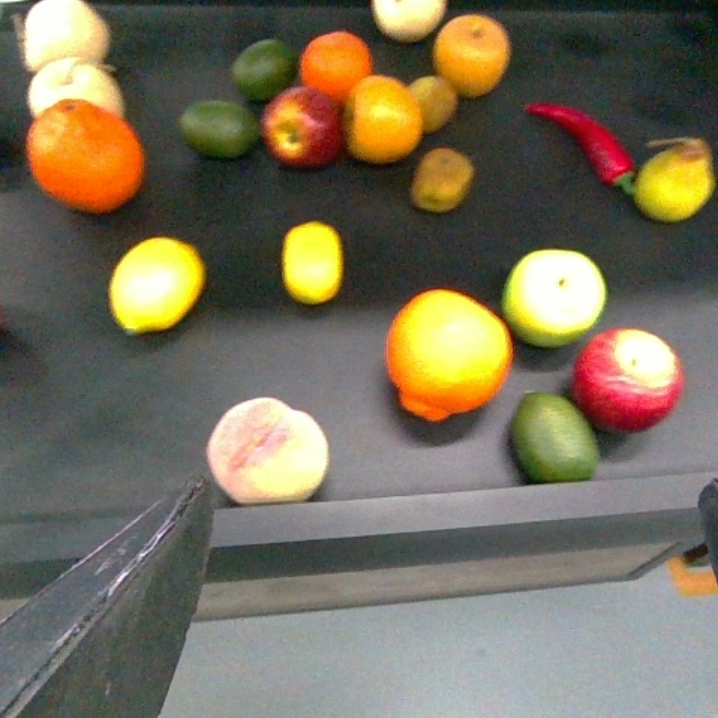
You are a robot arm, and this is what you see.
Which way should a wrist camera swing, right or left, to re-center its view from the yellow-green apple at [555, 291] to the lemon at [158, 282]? left
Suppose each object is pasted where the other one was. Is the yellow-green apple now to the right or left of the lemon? left
